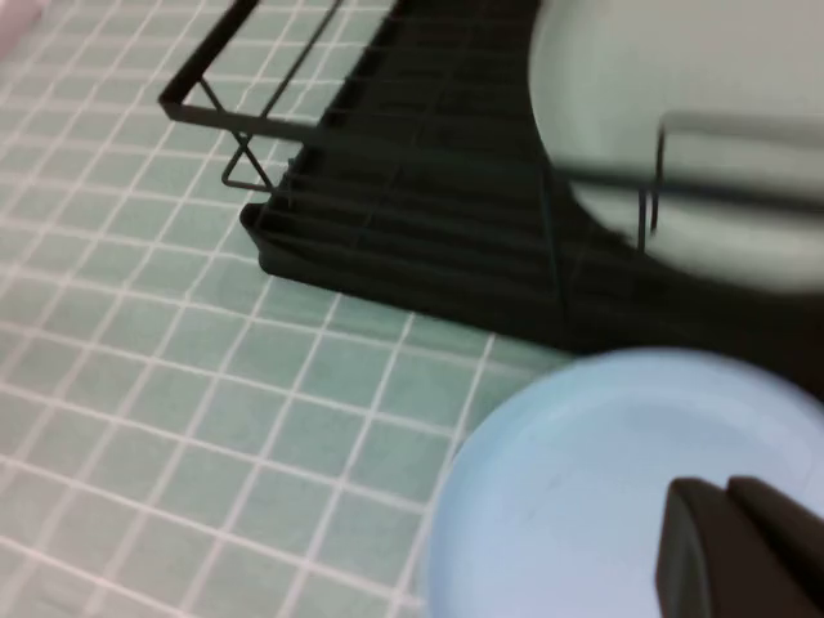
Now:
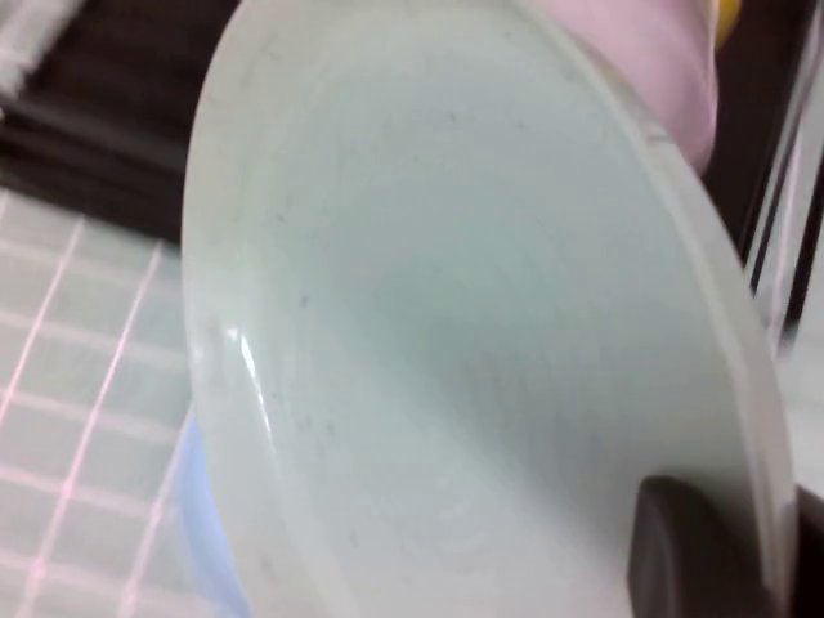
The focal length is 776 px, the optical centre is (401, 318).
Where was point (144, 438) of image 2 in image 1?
[386, 491]
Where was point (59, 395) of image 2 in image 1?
[300, 452]
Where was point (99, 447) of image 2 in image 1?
[340, 502]
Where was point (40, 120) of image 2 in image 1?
[283, 206]
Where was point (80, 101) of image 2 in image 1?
[318, 186]
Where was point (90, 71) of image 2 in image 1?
[327, 162]
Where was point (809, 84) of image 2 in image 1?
out of view
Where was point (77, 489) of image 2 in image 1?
[319, 547]
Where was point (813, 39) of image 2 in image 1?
out of view
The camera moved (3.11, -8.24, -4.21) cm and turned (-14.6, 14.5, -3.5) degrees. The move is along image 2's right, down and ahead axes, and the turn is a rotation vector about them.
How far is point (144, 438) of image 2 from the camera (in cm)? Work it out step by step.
Match in image 1: (386, 491)
Lens distortion: small
Corrected for the turn = (386, 491) rotated by (14.6, -14.5, 3.5) degrees = (181, 285)
Disparity in y = 285 - 438 = -153 px
Pixels from centre = 285 - 318 = -33 px
Depth = (focal length * move down - pixels from centre * move ahead) / disparity = (776 * (-8.24) - (-33) * (-4.21)) / (-153) = (-6394.24 - 138.93) / (-153) = -6533.17 / (-153) = 42.7 cm
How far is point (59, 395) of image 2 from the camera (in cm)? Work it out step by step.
Match in image 1: (300, 452)
Lens distortion: small
Corrected for the turn = (300, 452) rotated by (14.6, -14.5, 3.5) degrees = (88, 241)
Disparity in y = 241 - 395 = -154 px
Pixels from centre = 241 - 318 = -77 px
Depth = (focal length * move down - pixels from centre * move ahead) / disparity = (776 * (-8.24) - (-77) * (-4.21)) / (-154) = (-6394.24 - 324.17) / (-154) = -6718.41 / (-154) = 43.6 cm
